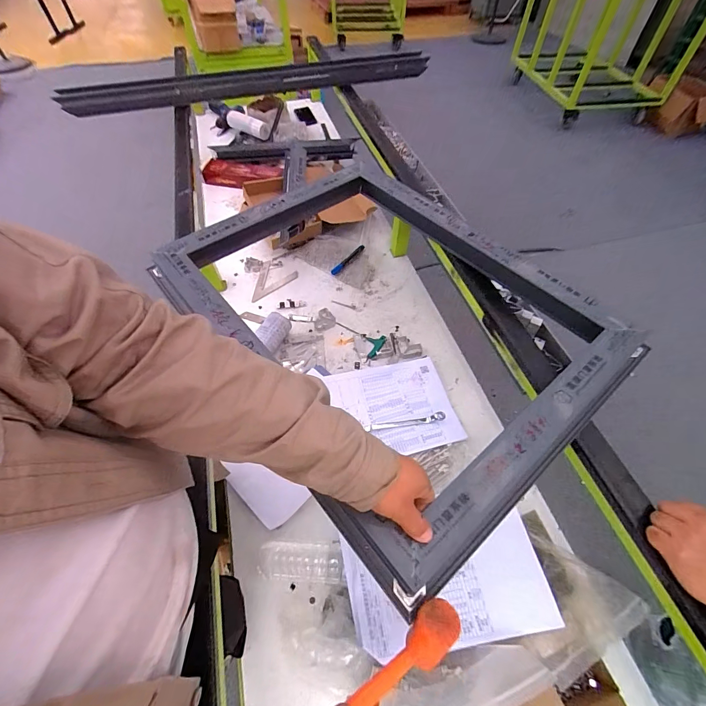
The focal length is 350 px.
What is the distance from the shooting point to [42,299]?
0.658 feet

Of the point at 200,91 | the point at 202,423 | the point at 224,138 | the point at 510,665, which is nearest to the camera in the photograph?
the point at 202,423

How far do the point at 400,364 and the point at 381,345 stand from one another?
0.286 ft

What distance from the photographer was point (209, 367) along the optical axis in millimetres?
287

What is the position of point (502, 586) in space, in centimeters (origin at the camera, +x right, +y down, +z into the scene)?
(23.2, 36.3, 54.5)

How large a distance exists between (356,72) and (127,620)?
1.58 meters

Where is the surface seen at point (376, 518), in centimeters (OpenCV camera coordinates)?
(2.8, 19.2, 40.8)

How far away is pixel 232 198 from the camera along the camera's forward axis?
4.209 ft

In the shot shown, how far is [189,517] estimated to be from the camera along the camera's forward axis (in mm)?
359

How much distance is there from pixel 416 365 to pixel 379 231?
1.661 ft

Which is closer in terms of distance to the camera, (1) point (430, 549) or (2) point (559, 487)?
(1) point (430, 549)

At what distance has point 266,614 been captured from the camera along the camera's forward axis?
589mm

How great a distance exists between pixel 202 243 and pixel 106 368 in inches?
20.23

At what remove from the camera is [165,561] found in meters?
0.30

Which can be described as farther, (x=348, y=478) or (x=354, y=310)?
(x=354, y=310)

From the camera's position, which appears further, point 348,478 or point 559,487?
point 559,487

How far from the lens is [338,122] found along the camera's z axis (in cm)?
163.0

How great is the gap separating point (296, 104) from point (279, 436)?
5.809ft

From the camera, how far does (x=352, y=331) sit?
93.5 centimetres

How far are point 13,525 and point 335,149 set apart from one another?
4.730ft

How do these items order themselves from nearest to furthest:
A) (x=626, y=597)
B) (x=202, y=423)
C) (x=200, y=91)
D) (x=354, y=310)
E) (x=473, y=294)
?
(x=202, y=423)
(x=626, y=597)
(x=473, y=294)
(x=354, y=310)
(x=200, y=91)

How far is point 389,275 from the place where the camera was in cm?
104.6

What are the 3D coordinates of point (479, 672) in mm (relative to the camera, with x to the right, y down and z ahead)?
(168, 425, 466)
